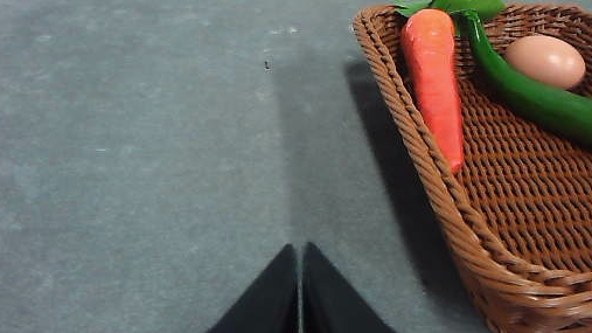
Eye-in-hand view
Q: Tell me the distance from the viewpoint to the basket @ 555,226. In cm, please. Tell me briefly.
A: The z-distance from the camera to the basket @ 555,226 is 29.3 cm.
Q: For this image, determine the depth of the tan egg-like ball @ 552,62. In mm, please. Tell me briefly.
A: In camera coordinates, the tan egg-like ball @ 552,62 has a depth of 392 mm.
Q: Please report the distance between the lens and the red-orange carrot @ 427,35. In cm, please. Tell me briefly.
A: The distance from the camera to the red-orange carrot @ 427,35 is 37.4 cm.
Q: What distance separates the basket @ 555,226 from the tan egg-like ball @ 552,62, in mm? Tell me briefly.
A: Going straight from the basket @ 555,226 to the tan egg-like ball @ 552,62 covers 150 mm.
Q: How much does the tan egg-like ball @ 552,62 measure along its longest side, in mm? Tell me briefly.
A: At full length, the tan egg-like ball @ 552,62 measures close to 58 mm.
